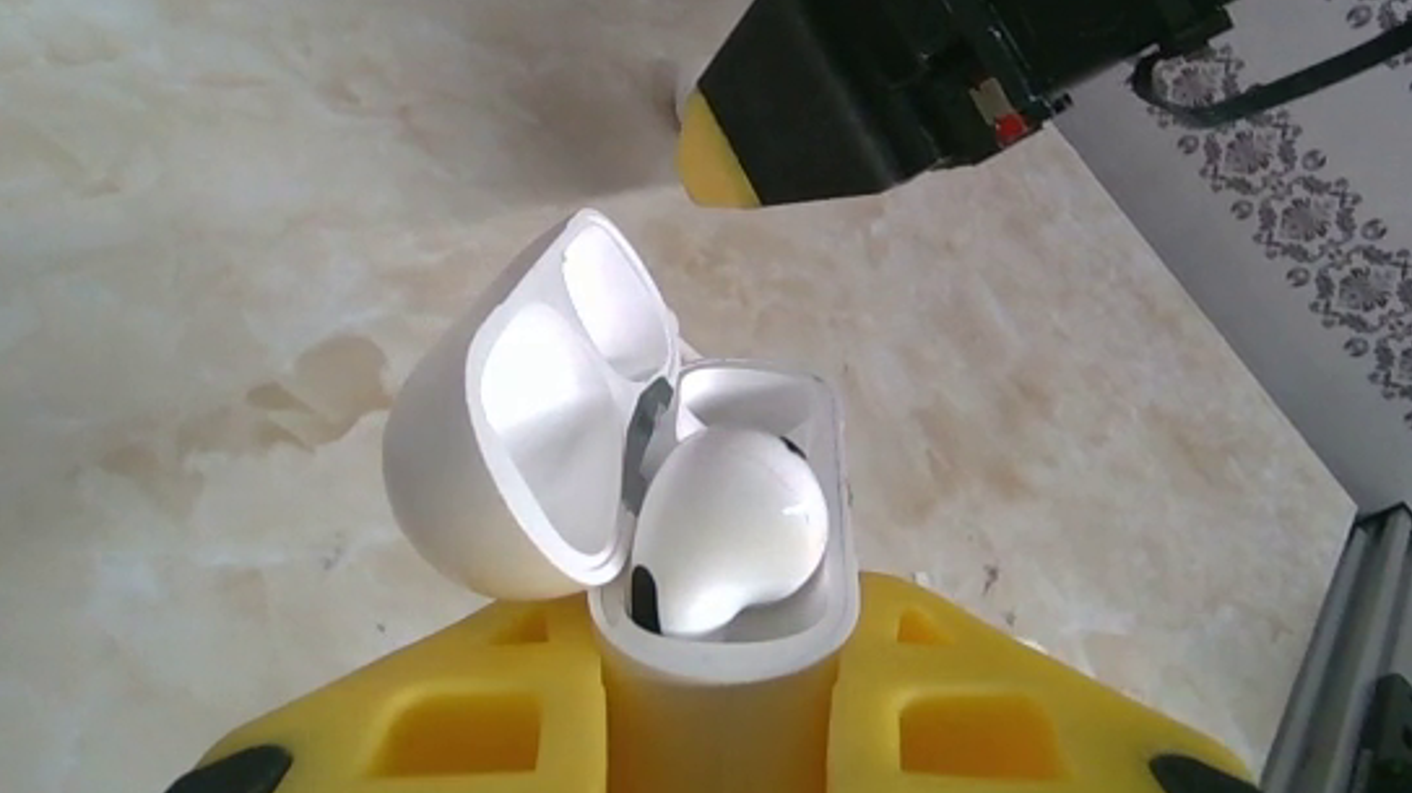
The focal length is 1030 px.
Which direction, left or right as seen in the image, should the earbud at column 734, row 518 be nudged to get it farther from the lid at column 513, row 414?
Right
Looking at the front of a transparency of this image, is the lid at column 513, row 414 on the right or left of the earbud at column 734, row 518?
Left
